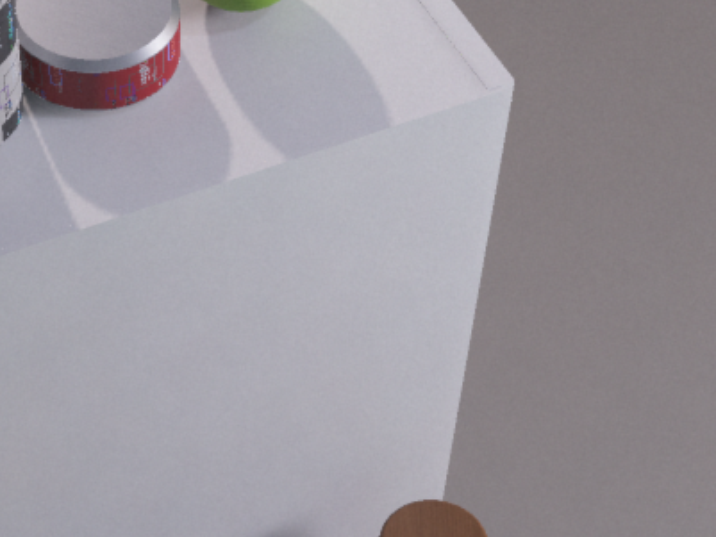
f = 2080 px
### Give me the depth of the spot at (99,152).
1.01 m

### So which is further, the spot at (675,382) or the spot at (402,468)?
The spot at (675,382)

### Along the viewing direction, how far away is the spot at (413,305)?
1.16 m

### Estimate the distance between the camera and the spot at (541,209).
2.62 m

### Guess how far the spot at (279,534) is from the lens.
1.27 m

